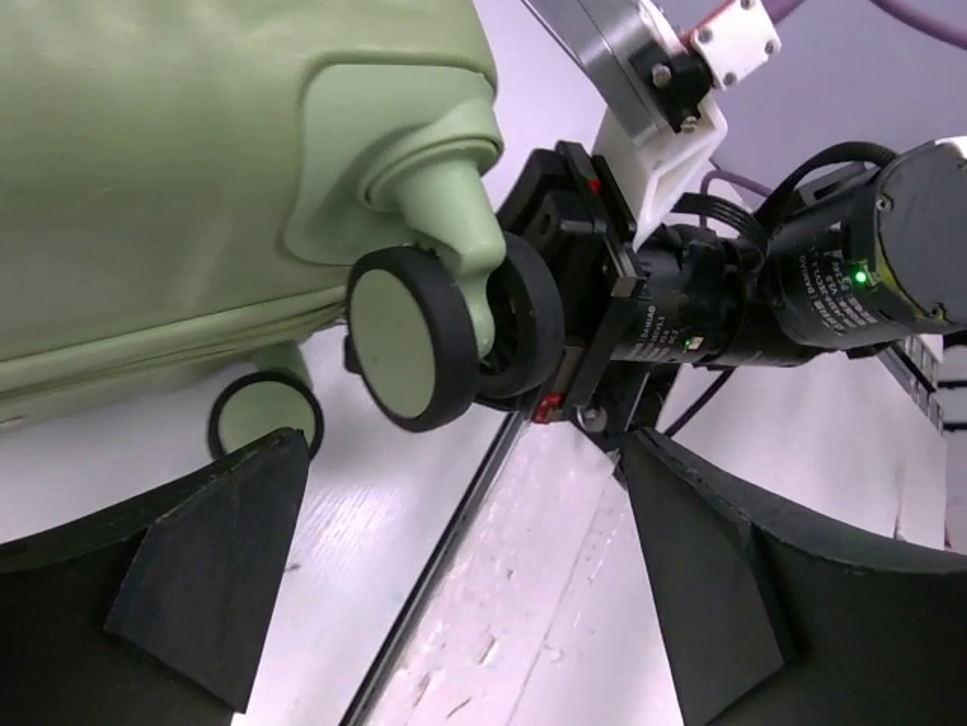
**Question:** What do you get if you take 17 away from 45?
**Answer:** 28

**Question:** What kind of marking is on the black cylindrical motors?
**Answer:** Small white printed text

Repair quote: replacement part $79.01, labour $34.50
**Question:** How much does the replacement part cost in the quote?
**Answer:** $79.01

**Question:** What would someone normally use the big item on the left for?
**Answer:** Carrying belongings while travelling

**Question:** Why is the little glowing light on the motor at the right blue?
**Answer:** It isn't blue; it's green

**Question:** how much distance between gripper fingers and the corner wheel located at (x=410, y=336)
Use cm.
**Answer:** 4.9 centimetres

